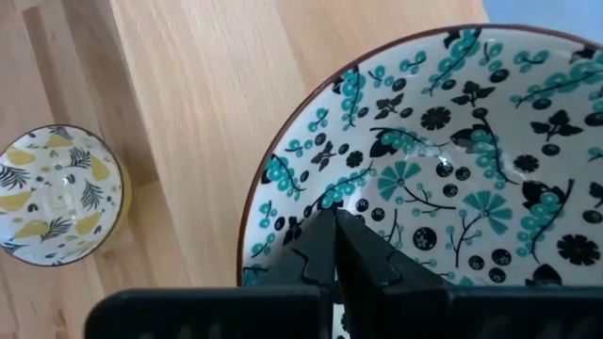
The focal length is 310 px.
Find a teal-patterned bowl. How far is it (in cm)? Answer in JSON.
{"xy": [443, 140], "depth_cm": 12.8}
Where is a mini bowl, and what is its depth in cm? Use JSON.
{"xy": [66, 189], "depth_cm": 30.2}
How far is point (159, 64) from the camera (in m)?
0.172
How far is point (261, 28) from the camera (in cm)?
17.3
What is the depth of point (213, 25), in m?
0.174
